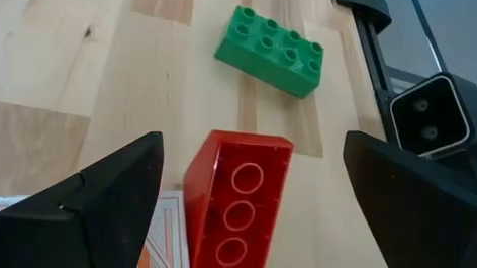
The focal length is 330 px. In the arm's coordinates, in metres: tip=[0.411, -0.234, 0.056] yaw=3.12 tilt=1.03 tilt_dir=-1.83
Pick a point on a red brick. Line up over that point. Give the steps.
Red brick: at (236, 198)
Where the gripper would land: (240, 165)
Error right in the image ≈ 0.003 m
Error up in the image ≈ -0.008 m
Image right, in the arm's axes = (cos(yaw), sin(yaw)) = (cos(3.12), sin(3.12)) = (-1.000, 0.022)
Image up, in the arm's axes = (-sin(yaw), cos(yaw)) = (-0.022, -1.000)
Move = error right × image right + error up × image up = 0.003 × (-1.000, 0.022) + (-0.008) × (-0.022, -1.000) = (-0.003, 0.008) m
New position = tip + move = (0.411, -0.234) + (-0.003, 0.008) = (0.408, -0.226) m
Distance to move = √((-0.003)² + 0.008²) = 0.009 m
Lined up before the move (within 0.02 m)? 0.009 < 0.02, so yes
